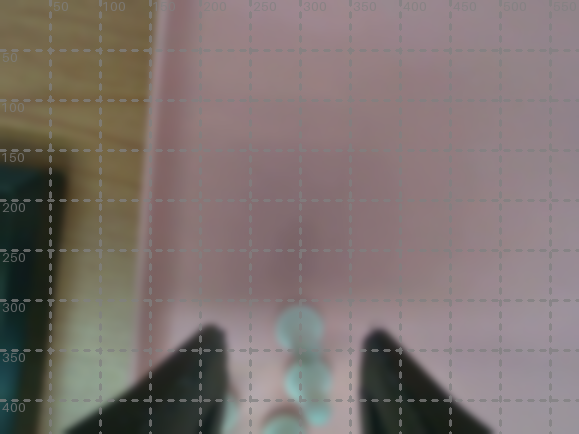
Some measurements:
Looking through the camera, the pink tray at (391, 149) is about 12.6 cm away.
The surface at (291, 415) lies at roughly 13.1 cm from the camera.
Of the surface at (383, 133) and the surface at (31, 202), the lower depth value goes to the surface at (31, 202).
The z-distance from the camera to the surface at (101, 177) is 12.0 cm.
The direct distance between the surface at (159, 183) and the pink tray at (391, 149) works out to 7.6 cm.
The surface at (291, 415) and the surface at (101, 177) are 10.3 cm apart.
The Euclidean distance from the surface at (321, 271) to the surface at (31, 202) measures 8.9 cm.
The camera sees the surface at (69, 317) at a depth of 12.3 cm.
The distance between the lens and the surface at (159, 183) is 11.7 cm.
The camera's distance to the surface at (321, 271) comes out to 12.8 cm.
